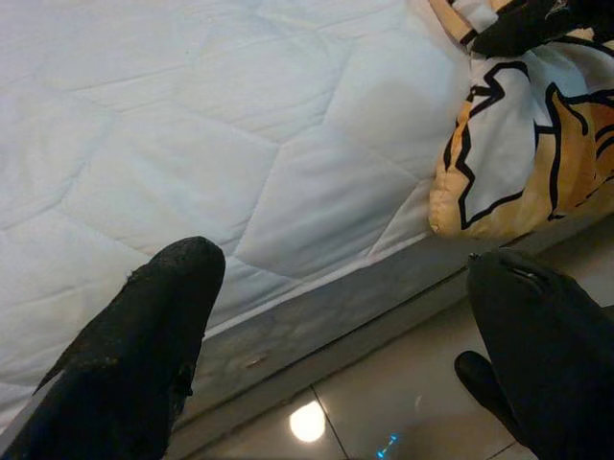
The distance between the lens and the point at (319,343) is 45 cm.
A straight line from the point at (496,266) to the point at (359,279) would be 25 cm long.
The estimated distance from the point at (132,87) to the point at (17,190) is 10 cm.
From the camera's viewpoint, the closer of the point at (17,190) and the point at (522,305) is the point at (522,305).
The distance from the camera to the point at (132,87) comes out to 28 cm.
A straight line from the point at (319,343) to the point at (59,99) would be 35 cm long.
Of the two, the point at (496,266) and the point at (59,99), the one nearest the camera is the point at (496,266).
